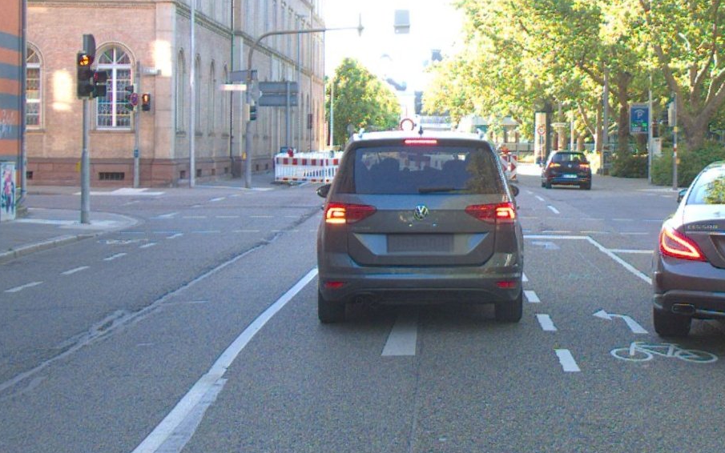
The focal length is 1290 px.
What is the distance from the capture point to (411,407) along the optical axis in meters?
7.68

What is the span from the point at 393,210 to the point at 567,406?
3247mm

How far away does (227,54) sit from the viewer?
54178mm

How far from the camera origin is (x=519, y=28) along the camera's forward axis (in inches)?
2780

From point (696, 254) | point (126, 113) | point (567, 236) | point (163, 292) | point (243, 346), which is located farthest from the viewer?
point (126, 113)

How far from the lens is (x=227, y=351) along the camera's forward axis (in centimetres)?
995

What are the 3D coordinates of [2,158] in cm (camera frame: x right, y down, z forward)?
(-685, -127, 2537)

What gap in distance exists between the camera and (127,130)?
143ft

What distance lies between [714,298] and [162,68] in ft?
117

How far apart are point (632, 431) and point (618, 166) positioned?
59.5m

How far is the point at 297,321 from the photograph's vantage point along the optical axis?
37.7 feet

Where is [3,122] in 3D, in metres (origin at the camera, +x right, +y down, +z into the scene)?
(-6.84, -1.93, 25.32)

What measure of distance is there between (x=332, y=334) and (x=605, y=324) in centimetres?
239

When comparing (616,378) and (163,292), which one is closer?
(616,378)

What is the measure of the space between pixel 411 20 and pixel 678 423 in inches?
1569

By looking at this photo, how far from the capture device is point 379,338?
10.3 meters

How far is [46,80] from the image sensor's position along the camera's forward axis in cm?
4354

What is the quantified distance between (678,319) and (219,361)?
363 centimetres

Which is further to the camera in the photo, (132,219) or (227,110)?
(227,110)

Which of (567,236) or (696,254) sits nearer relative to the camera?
(696,254)

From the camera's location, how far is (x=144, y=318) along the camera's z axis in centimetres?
1213

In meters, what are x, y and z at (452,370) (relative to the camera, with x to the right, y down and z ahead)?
(0.62, 0.94, 8.88)

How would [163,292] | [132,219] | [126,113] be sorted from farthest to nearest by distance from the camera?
[126,113] > [132,219] > [163,292]
